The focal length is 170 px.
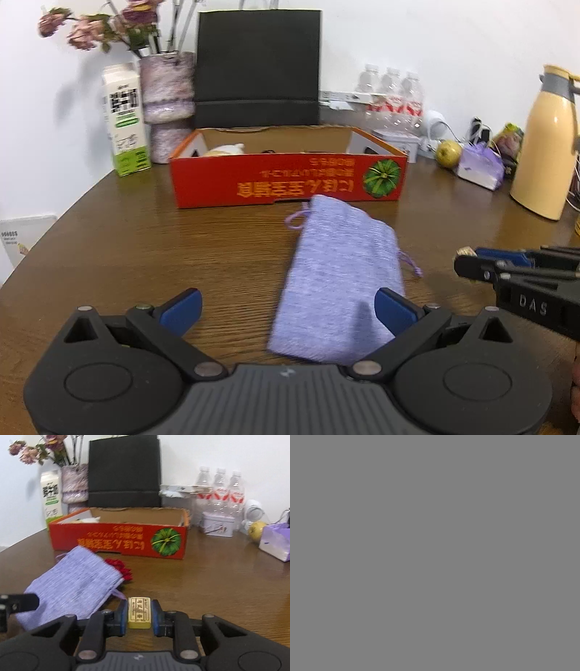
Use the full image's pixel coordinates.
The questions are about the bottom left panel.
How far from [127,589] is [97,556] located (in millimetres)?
68

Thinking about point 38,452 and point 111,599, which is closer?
point 111,599

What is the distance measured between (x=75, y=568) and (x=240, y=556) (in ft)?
1.177

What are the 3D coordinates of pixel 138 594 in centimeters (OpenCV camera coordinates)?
(-1.0, 6.1, 24.6)

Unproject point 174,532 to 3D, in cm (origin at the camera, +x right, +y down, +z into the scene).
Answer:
(5.7, -4.0, 33.0)

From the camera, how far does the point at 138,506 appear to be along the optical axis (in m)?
0.555

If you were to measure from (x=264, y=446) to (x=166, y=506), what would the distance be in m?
0.497

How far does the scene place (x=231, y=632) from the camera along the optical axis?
0.232ft

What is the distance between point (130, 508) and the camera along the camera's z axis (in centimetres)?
55.5

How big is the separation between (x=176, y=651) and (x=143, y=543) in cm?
30.1

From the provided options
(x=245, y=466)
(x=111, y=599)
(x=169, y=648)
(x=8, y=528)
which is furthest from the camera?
(x=8, y=528)

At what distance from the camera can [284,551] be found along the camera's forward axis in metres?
0.342

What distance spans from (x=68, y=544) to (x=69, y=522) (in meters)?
0.111

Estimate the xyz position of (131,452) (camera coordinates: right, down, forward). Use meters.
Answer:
(-0.041, -0.327, 0.493)

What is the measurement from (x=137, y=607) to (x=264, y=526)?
0.450 meters

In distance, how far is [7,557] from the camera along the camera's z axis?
14.76 inches

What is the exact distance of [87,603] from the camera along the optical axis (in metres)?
0.188

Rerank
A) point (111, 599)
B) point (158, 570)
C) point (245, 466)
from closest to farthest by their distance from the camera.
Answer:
1. point (111, 599)
2. point (158, 570)
3. point (245, 466)

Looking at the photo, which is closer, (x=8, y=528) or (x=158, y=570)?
(x=158, y=570)

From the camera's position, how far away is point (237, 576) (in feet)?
0.953

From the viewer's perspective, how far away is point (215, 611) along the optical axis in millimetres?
209

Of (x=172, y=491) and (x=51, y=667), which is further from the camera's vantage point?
(x=172, y=491)

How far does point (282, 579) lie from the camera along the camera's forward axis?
0.274m
